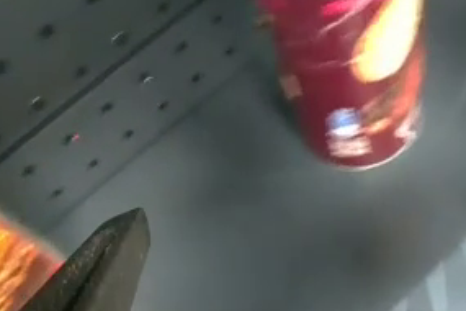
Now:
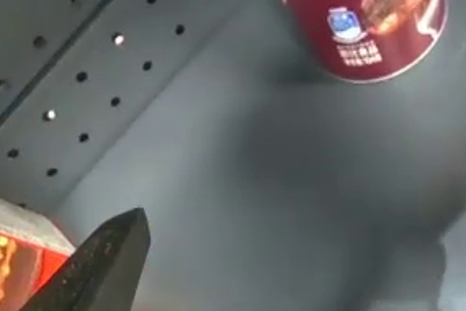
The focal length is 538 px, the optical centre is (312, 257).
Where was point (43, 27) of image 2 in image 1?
[85, 59]
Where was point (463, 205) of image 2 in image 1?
[449, 250]
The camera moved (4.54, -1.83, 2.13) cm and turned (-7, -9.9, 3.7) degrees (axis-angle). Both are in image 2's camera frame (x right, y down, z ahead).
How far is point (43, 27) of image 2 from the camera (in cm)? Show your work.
Match in image 1: (85, 59)
Lens distortion: small
Corrected for the turn = (85, 59) rotated by (7, 9.9, -3.7) degrees = (166, 7)
Disparity in x = 166 − 43 = 123 px
Pixels from centre = 166 − 312 = -146 px
Depth = (focal length × move right − pixels from centre × move ahead) ÷ disparity = (538 × 4.54 − (-146) × 2.13) ÷ 123 = (2442.52 − (-310.98)) ÷ 123 = 2753.5 ÷ 123 = 22.4 cm
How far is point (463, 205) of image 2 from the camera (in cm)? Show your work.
Match in image 1: (449, 250)
Lens distortion: small
Corrected for the turn = (449, 250) rotated by (7, 9.9, -3.7) degrees = (553, 168)
Disparity in x = 553 − 463 = 90 px
Pixels from centre = 553 − 312 = 241 px
Depth = (focal length × move right − pixels from centre × move ahead) ÷ disparity = (538 × 4.54 − 241 × 2.13) ÷ 90 = (2442.52 − 513.33) ÷ 90 = 1929.19 ÷ 90 = 21.4 cm
